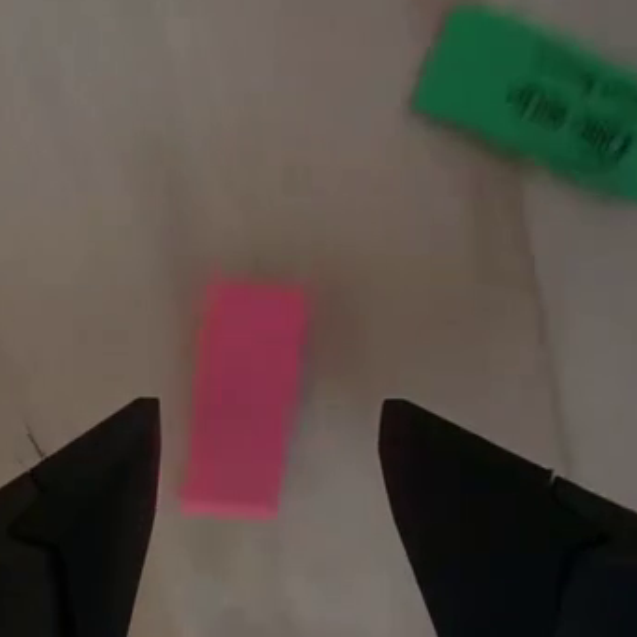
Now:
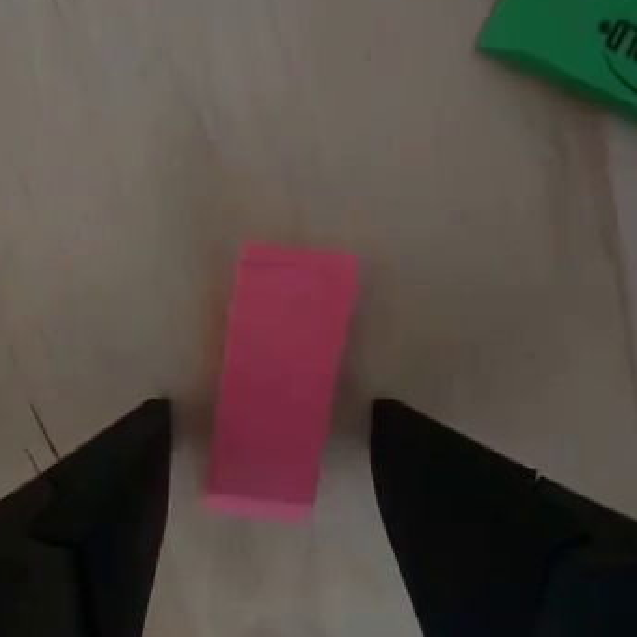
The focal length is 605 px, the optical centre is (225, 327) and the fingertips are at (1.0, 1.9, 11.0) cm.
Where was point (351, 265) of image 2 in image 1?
[304, 294]
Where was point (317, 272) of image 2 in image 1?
[275, 301]
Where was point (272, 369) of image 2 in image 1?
[238, 381]
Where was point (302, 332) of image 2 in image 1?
[264, 350]
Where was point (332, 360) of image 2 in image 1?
[290, 373]
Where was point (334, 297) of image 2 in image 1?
[290, 320]
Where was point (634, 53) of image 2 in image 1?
[540, 114]
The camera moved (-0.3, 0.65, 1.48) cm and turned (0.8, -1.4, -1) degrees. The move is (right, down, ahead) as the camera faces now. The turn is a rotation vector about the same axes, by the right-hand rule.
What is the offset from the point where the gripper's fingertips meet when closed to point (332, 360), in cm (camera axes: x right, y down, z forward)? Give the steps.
In image 1: (290, 373)
Lens distortion: small
Corrected for the turn = (290, 373) rotated by (-0.8, 1.4, 1) degrees = (304, 383)
Shift in x = 304 − 332 = -28 px
Pixels from centre = 304 − 225 = 79 px
Depth = (focal length × move right − pixels from centre × move ahead) ÷ shift = (605 × (-0.3) − 79 × 1.48) ÷ (-28) = (-181.5 − 116.92) ÷ (-28) = -298.42 ÷ (-28) = 10.7 cm
Right of the camera = (x − centre x) × depth ÷ focal length = (332 − 225) × 10.7 ÷ 605 = 1.9 cm
Down from the camera = (y − centre y) × depth ÷ focal length = (360 − 327) × 10.7 ÷ 605 = 0.6 cm
From the fingertips = (right, down, depth) − fingertips = (1.9, 0.6, 10.7) − (1.0, 1.9, 11.0) = (0.9, -1.3, -0.3) cm
Between the fingers? maybe
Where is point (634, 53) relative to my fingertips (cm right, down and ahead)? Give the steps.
In image 1: (540, 114)
Lens distortion: small
Corrected for the turn = (540, 114) rotated by (-0.8, 1.4, 1) degrees = (561, 126)
Shift in x = 561 − 634 = -73 px
Pixels from centre = 561 − 225 = 336 px
Depth = (focal length × move right − pixels from centre × move ahead) ÷ shift = (605 × (-0.3) − 336 × 1.48) ÷ (-73) = (-181.5 − 497.28) ÷ (-73) = -678.78 ÷ (-73) = 9.3 cm
Right of the camera = (x − centre x) × depth ÷ focal length = (634 − 225) × 9.3 ÷ 605 = 6.3 cm
Down from the camera = (y − centre y) × depth ÷ focal length = (53 − 327) × 9.3 ÷ 605 = -4.2 cm
From the fingertips = (right, down, depth) − fingertips = (6.3, -4.2, 9.3) − (1.0, 1.9, 11.0) = (5.3, -6.1, -1.7) cm
Between the fingers? no
